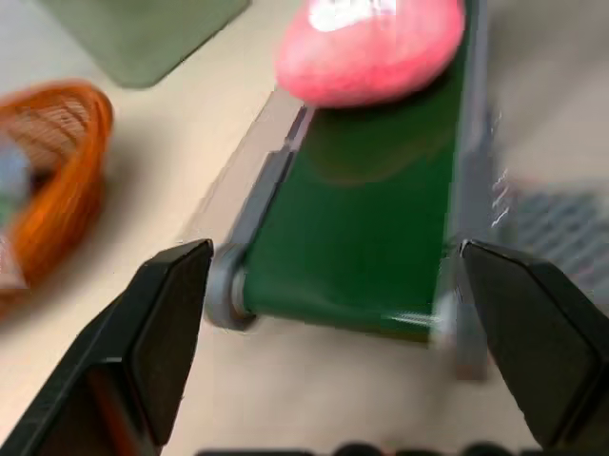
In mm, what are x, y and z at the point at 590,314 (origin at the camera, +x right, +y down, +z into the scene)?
(49, 15, 64)

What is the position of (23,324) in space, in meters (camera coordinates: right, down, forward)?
(-0.191, 0.065, 0.252)

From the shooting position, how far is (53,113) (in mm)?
343

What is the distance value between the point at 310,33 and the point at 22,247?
0.666 ft

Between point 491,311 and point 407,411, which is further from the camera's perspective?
point 407,411

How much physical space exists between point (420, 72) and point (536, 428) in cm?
15.9

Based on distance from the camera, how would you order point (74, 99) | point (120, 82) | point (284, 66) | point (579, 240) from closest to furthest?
point (579, 240) → point (284, 66) → point (74, 99) → point (120, 82)

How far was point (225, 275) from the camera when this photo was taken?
0.478 ft

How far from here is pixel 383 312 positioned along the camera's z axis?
0.123 metres

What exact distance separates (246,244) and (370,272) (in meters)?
0.053

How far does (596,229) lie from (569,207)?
1.5 centimetres

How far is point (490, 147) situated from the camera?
0.155 m

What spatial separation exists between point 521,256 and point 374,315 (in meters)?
0.055

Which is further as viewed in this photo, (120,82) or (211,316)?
(120,82)

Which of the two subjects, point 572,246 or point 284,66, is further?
point 284,66

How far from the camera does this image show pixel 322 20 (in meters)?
0.177

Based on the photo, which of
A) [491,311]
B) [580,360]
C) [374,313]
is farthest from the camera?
[374,313]

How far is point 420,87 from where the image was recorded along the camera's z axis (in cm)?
18.9

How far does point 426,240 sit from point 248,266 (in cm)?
7.0

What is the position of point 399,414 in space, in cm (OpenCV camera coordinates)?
(3.8, 7.6, 15.3)

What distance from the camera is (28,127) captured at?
35.1 cm

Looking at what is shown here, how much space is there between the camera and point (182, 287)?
78mm

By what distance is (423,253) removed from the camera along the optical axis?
0.434 feet
